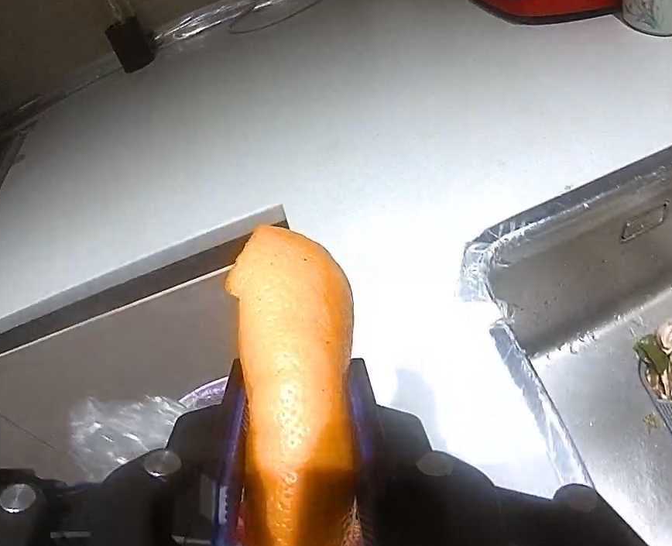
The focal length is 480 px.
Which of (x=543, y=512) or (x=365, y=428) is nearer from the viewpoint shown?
(x=543, y=512)

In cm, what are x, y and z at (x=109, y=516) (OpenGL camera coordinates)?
(-3.4, -3.8, -6.1)

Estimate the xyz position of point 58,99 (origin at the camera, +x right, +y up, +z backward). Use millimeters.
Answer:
(-535, 336, -768)

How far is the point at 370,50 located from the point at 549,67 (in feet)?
0.729

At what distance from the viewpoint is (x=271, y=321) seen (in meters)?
0.118

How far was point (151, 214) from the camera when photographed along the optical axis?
0.431 m

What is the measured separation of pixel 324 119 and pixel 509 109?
0.183 metres

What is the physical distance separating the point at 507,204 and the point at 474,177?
0.039m

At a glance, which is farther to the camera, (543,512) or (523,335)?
(523,335)

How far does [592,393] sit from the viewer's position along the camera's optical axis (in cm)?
40.9

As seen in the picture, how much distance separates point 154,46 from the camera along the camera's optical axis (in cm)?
77.0

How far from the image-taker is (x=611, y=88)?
15.50 inches

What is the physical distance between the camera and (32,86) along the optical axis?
0.744m

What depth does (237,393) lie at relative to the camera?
11.0 centimetres

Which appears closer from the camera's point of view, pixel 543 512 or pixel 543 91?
pixel 543 512

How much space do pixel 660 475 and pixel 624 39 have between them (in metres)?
0.481

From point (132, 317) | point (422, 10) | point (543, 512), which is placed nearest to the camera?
point (543, 512)

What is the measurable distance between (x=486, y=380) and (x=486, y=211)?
0.133m

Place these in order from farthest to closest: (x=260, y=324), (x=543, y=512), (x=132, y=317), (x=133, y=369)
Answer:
(x=133, y=369) > (x=132, y=317) > (x=260, y=324) > (x=543, y=512)

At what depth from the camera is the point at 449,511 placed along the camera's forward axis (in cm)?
6.5

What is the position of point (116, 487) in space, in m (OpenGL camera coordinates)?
(-0.036, -0.037, -0.069)

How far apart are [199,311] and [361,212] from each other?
21.0 centimetres

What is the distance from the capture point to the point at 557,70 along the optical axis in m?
0.431
